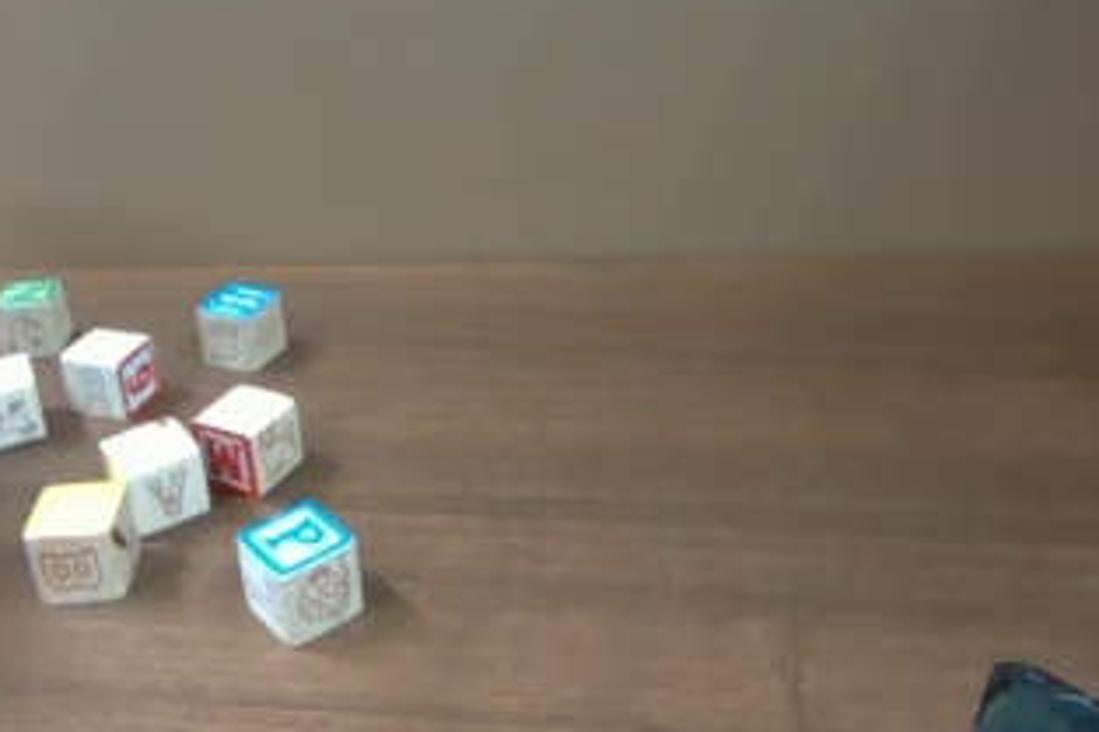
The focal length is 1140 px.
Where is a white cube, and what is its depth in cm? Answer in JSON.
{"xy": [148, 457], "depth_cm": 42.4}
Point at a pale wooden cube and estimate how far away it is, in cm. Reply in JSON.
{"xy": [78, 534], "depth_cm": 38.5}
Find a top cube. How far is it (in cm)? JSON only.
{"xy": [243, 316], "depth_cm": 52.8}
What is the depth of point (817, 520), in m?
0.411
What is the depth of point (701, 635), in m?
0.362
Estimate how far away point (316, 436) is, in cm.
48.6
